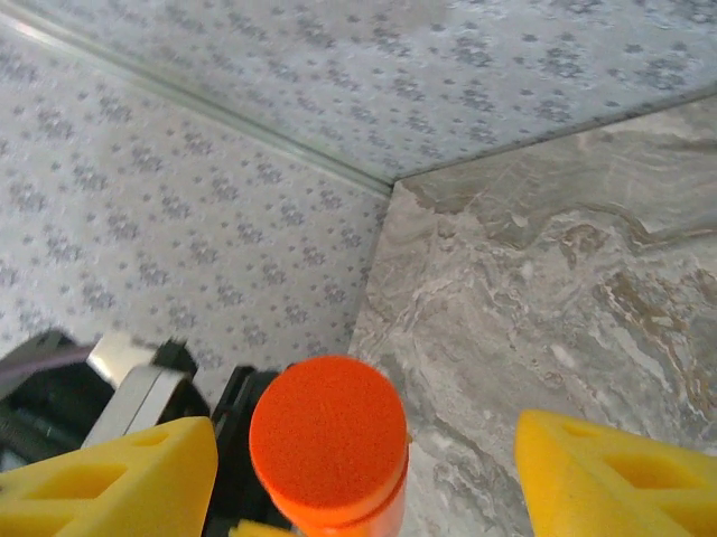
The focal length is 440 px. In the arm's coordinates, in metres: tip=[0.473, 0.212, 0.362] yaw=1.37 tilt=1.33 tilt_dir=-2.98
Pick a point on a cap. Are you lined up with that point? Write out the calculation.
Cap: pixel (327, 430)
Going straight down, the gripper lands: right of the picture
Error right in the picture ≈ -0.045 m
Error up in the picture ≈ 0.017 m
Picture right, in the arm's axes = (cos(yaw), sin(yaw)) = (cos(1.37), sin(1.37)) = (0.199, 0.980)
Picture up, in the arm's axes = (-sin(yaw), cos(yaw)) = (-0.980, 0.199)
Move = error right × picture right + error up × picture up = -0.045 × (0.199, 0.980) + 0.017 × (-0.980, 0.199) = (-0.026, -0.041) m
Goal = tip + move = (0.473, 0.212) + (-0.026, -0.041) = (0.447, 0.171) m
Length of the move = √((-0.026)² + (-0.041)²) = 0.049 m
Lined up (within 0.02 m)? 0.049 ≥ 0.02, so no
